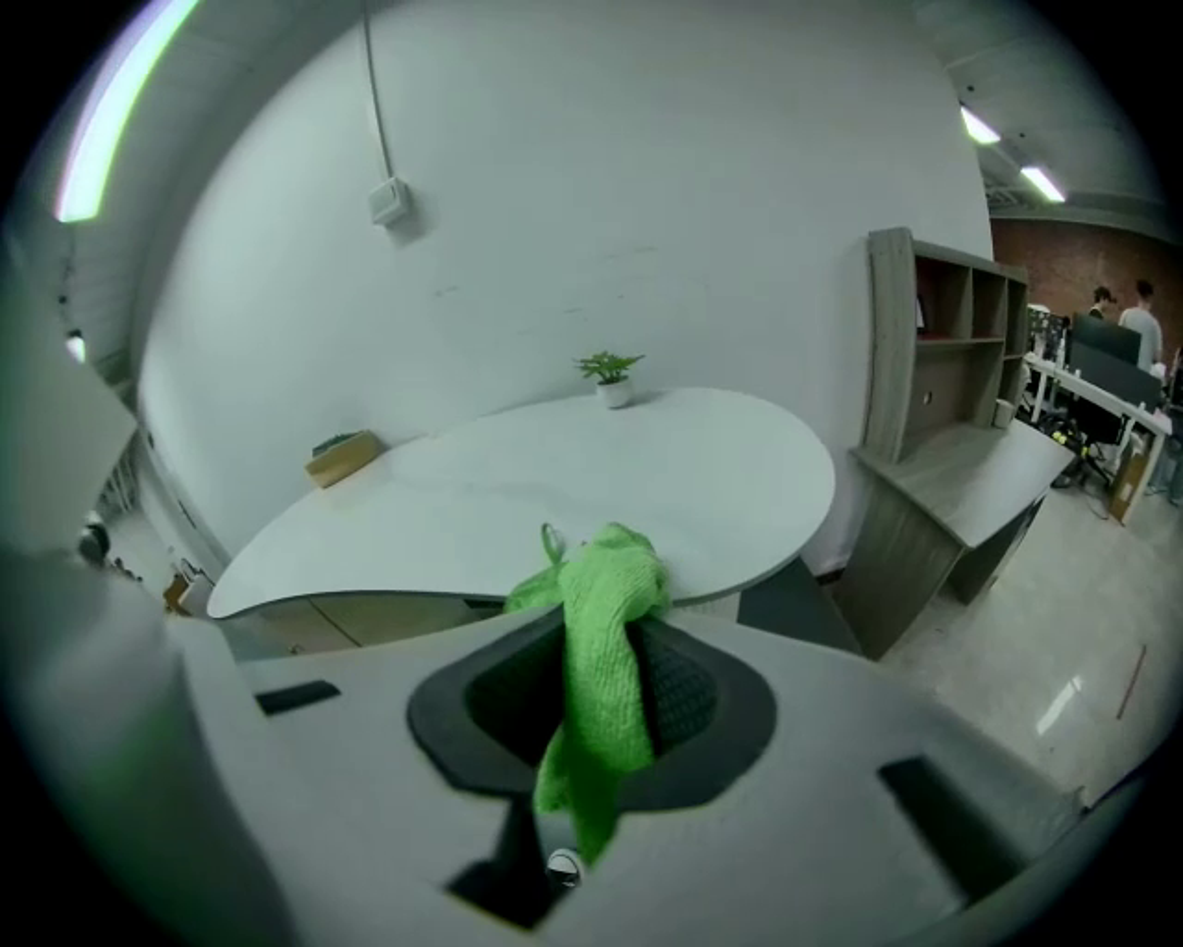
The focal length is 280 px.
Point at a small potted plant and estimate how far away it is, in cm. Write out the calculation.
Pixel: (614, 385)
Edges: (605, 403), (610, 354)
Size in the image = √((610 - 605)² + (403 - 354)²) = 49 px
Actual size ≈ 8.1 cm
Distance = focal length × actual size / size in the image = 280 × 8.1 / 49 = 46.3 cm
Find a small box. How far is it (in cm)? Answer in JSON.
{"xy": [352, 455], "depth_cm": 62.7}
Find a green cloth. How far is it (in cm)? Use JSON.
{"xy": [614, 579], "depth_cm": 9.5}
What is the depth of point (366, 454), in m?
0.663
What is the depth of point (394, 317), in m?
0.562
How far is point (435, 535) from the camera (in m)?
0.262
